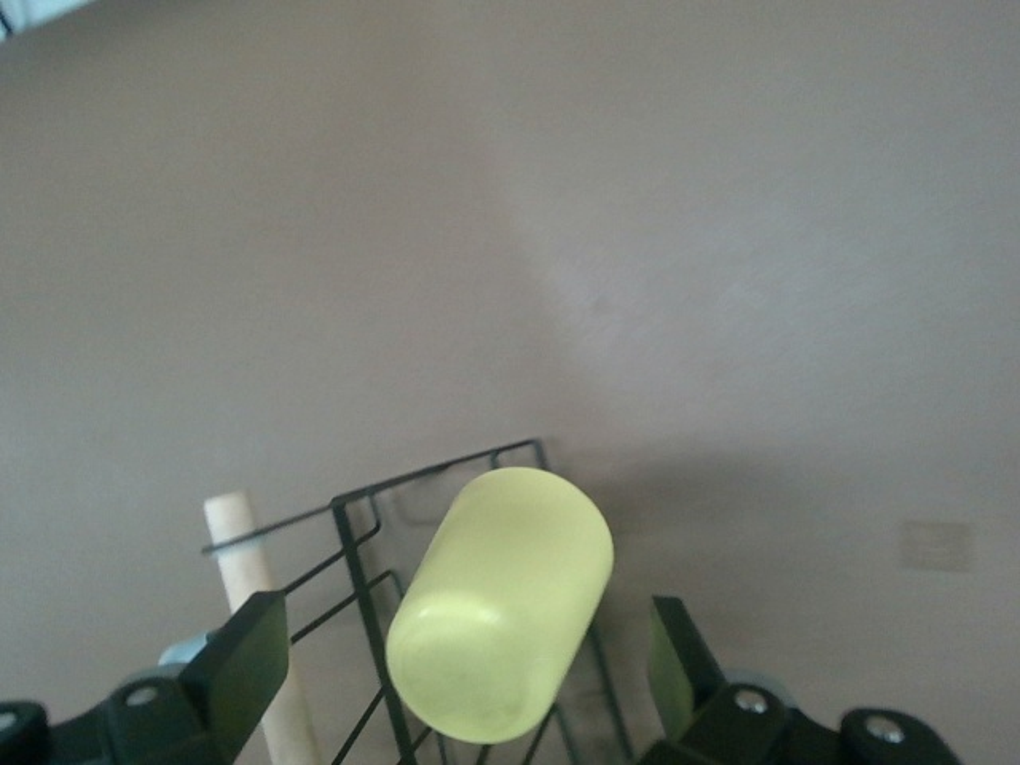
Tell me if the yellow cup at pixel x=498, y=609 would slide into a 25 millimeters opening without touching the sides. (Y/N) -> N
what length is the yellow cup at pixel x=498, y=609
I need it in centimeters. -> 8.4
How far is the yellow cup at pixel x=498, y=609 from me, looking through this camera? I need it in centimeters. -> 15.9
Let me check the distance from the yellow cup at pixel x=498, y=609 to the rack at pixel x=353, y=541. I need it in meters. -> 0.229
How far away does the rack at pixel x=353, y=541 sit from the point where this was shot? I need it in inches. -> 14.4
